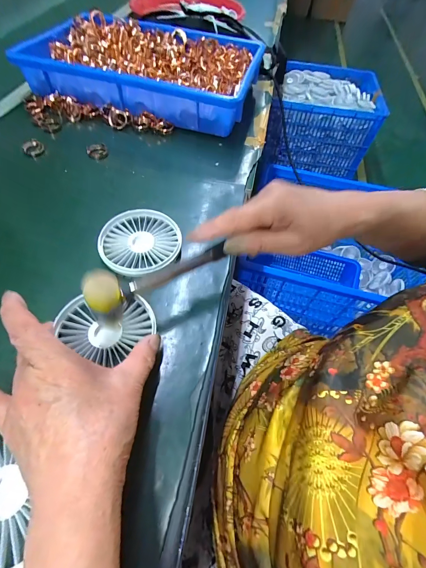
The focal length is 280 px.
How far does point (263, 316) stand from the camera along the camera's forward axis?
17.60 inches

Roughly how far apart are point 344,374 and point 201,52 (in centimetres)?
55.1

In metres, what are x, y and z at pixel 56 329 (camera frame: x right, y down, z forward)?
(-0.136, 0.040, 0.241)

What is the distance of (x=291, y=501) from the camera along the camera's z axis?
0.179 meters

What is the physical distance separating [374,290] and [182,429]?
3.446ft

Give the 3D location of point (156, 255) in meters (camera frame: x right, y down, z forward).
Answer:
(-0.061, -0.031, 0.301)

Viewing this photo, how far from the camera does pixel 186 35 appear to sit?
1.580 ft

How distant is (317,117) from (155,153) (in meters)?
1.093

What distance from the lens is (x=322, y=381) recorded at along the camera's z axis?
0.212 meters

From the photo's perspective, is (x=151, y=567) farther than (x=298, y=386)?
No

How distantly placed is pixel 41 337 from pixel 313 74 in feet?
5.240

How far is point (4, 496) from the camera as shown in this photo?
185mm

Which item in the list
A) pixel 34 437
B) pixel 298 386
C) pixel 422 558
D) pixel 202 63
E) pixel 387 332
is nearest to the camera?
pixel 422 558

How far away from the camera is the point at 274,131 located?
124.8cm

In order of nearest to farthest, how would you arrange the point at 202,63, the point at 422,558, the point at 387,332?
the point at 422,558 < the point at 387,332 < the point at 202,63

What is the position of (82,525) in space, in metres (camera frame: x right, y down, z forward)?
(-0.064, 0.118, 0.135)

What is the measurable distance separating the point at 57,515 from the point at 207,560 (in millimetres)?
271

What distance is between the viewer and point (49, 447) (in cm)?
15.4

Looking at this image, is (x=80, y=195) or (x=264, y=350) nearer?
(x=80, y=195)

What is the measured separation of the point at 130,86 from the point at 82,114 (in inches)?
3.61

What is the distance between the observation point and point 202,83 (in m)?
0.452

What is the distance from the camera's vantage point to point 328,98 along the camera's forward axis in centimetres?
126.0

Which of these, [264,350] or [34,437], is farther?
[264,350]
